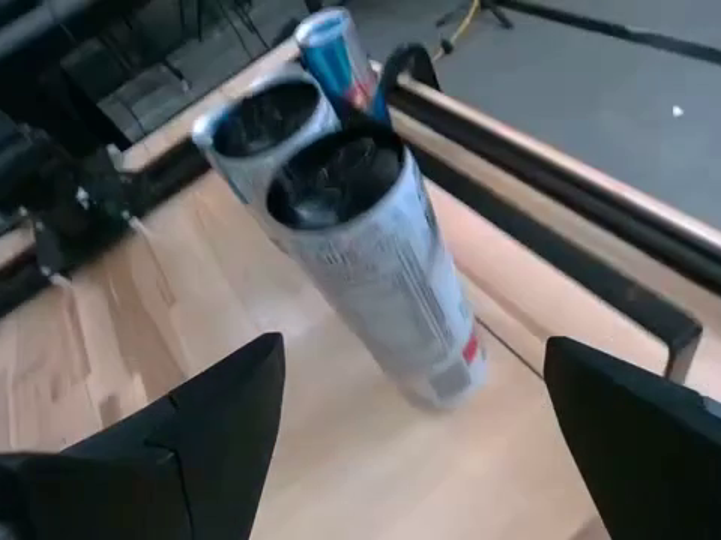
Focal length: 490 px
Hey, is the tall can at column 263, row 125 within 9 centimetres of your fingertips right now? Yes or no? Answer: no
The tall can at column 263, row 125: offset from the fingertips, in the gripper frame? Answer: 6.5 centimetres to the left, 4.0 centimetres up and 13.4 centimetres forward
